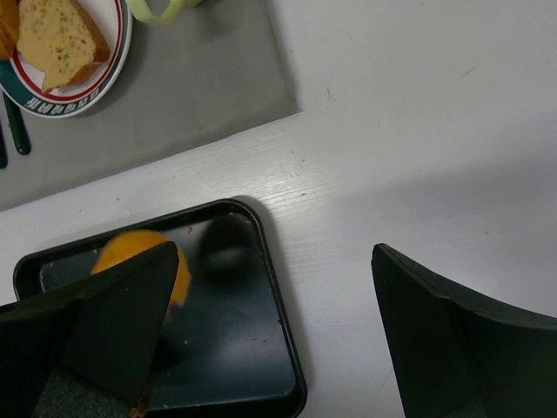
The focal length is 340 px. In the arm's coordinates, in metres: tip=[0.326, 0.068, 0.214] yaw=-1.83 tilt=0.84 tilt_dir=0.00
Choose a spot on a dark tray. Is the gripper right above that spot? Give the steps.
Dark tray: at (224, 359)
Spot straight below the gripper: (337, 214)
Gap right in the picture ≈ -0.123 m
Gap up in the picture ≈ -0.167 m
Picture right, in the arm's axes = (cos(yaw), sin(yaw)) = (cos(-1.83), sin(-1.83)) = (-0.256, -0.967)
Picture up, in the arm's axes = (-sin(yaw), cos(yaw)) = (0.967, -0.256)
Move = gap right × picture right + gap up × picture up = -0.123 × (-0.256, -0.967) + (-0.167) × (0.967, -0.256) = (-0.130, 0.162) m
New position = tip + move = (0.326, 0.068) + (-0.130, 0.162) = (0.196, 0.230) m
Distance to move = √((-0.130)² + 0.162²) = 0.208 m
Lined up (within 0.02 m)? 0.208 ≥ 0.02, so no
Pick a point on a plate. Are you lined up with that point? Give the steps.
Plate: at (20, 77)
Spot straight below the gripper: (337, 214)
Gap right in the picture ≈ -0.367 m
Gap up in the picture ≈ 0.153 m
Picture right, in the arm's axes = (cos(yaw), sin(yaw)) = (cos(-1.83), sin(-1.83)) = (-0.256, -0.967)
Picture up, in the arm's axes = (-sin(yaw), cos(yaw)) = (0.967, -0.256)
Move = gap right × picture right + gap up × picture up = -0.367 × (-0.256, -0.967) + 0.153 × (0.967, -0.256) = (0.242, 0.316) m
New position = tip + move = (0.326, 0.068) + (0.242, 0.316) = (0.568, 0.384) m
Distance to move = √(0.242² + 0.316²) = 0.398 m
Lined up (within 0.02 m)? 0.398 ≥ 0.02, so no
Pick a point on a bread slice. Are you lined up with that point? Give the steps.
Bread slice: at (61, 43)
Spot straight below the gripper: (337, 214)
Gap right in the picture ≈ -0.287 m
Gap up in the picture ≈ 0.177 m
Picture right, in the arm's axes = (cos(yaw), sin(yaw)) = (cos(-1.83), sin(-1.83)) = (-0.256, -0.967)
Picture up, in the arm's axes = (-sin(yaw), cos(yaw)) = (0.967, -0.256)
Move = gap right × picture right + gap up × picture up = -0.287 × (-0.256, -0.967) + 0.177 × (0.967, -0.256) = (0.245, 0.232) m
New position = tip + move = (0.326, 0.068) + (0.245, 0.232) = (0.571, 0.300) m
Distance to move = √(0.245² + 0.232²) = 0.337 m
Lined up (within 0.02 m)? 0.337 ≥ 0.02, so no
